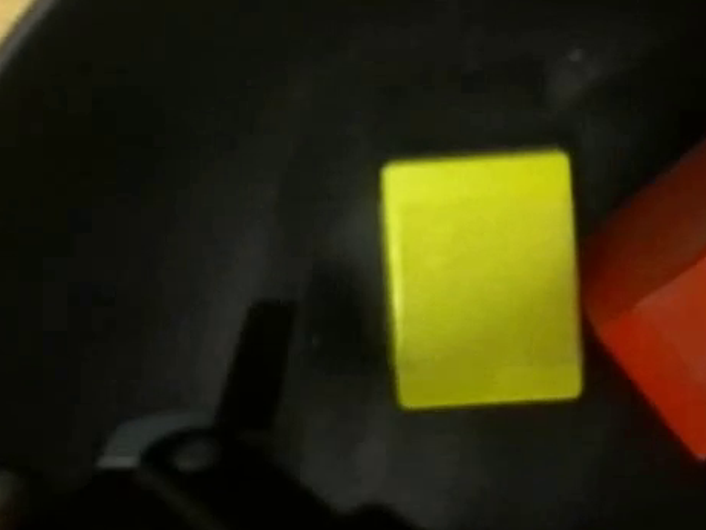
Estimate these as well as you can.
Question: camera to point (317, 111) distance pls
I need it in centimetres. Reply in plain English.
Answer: The z-distance from the camera to point (317, 111) is 17.5 centimetres.

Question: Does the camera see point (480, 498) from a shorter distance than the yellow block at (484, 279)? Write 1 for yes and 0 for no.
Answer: 0

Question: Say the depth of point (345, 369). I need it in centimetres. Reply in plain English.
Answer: The estimated depth of point (345, 369) from the camera is 18.7 centimetres.

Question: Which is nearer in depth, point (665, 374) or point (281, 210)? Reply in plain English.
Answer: Of point (665, 374) and point (281, 210), the one in front from the camera's view is point (665, 374).

